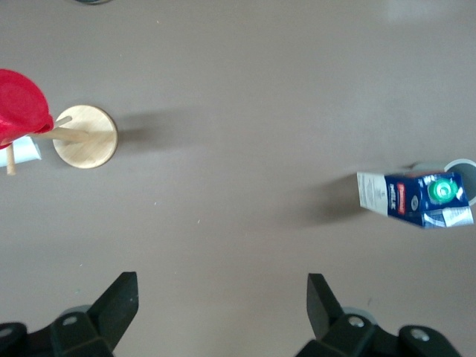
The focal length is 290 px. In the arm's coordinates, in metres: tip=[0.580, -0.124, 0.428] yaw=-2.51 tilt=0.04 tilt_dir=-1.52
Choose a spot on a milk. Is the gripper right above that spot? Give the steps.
Milk: pixel (413, 199)
Going straight down, the gripper lands at: (230, 201)
Gap right in the picture ≈ 0.270 m
Gap up in the picture ≈ 0.018 m
Picture right, in the arm's axes = (cos(yaw), sin(yaw)) = (cos(-2.51), sin(-2.51)) = (-0.807, -0.590)
Picture up, in the arm's axes = (-sin(yaw), cos(yaw)) = (0.590, -0.807)
Move = gap right × picture right + gap up × picture up = 0.270 × (-0.807, -0.590) + 0.018 × (0.590, -0.807) = (-0.207, -0.174) m
New position = tip + move = (0.580, -0.124) + (-0.207, -0.174) = (0.373, -0.298) m
Length of the move = √((-0.207)² + (-0.174)²) = 0.270 m
Lined up (within 0.02 m)? 0.270 ≥ 0.02, so no
